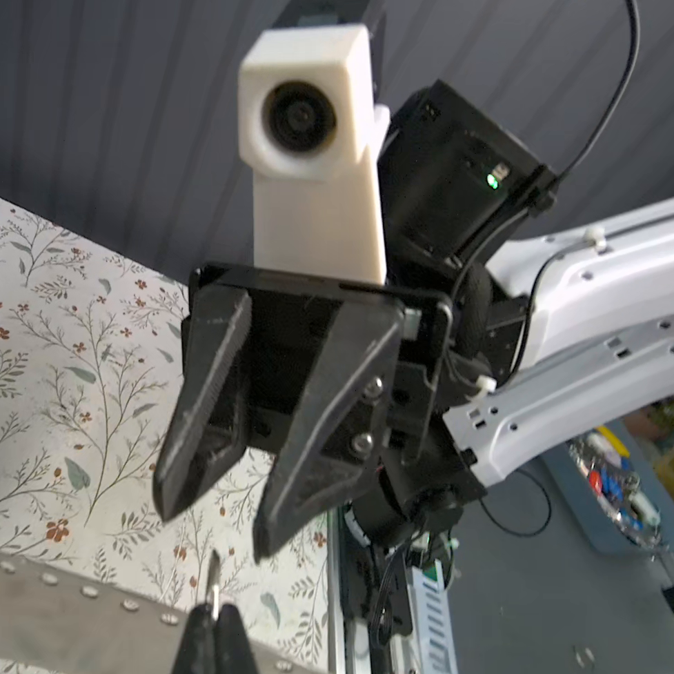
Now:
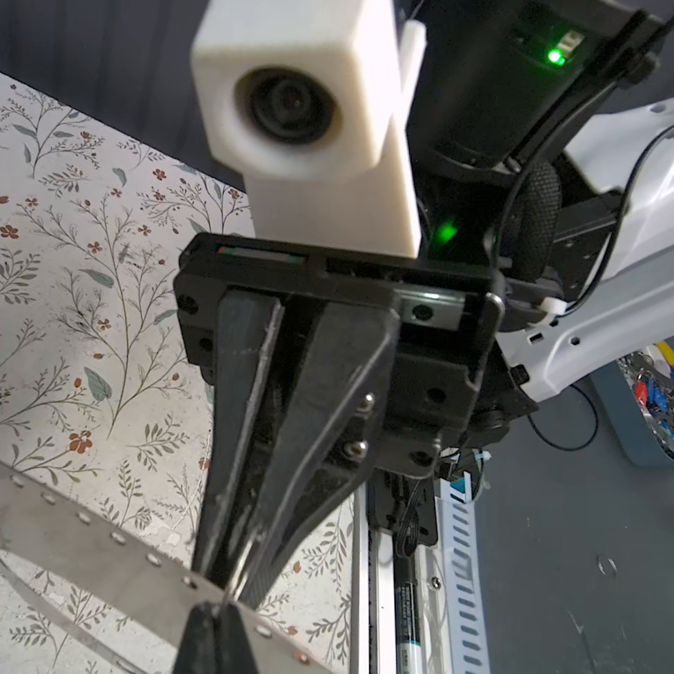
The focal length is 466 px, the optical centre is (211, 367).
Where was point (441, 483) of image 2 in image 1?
[413, 571]
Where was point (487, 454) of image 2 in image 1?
[455, 542]
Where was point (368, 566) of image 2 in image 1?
[345, 658]
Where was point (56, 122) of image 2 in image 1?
[50, 240]
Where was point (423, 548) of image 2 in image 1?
[398, 638]
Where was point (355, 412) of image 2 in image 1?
moved
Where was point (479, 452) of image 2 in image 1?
[448, 539]
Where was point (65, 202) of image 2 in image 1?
[54, 307]
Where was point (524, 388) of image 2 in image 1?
[473, 470]
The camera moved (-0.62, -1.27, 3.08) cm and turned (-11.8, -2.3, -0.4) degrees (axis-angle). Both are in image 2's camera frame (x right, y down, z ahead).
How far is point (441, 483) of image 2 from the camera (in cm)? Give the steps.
Match in image 1: (413, 571)
Lens distortion: small, but non-square pixels can throw off triangulation
Depth by eye: about 47.6 cm
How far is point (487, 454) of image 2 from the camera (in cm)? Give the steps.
Match in image 1: (455, 542)
Lens distortion: small, but non-square pixels can throw off triangulation
Depth by eye: about 50.7 cm
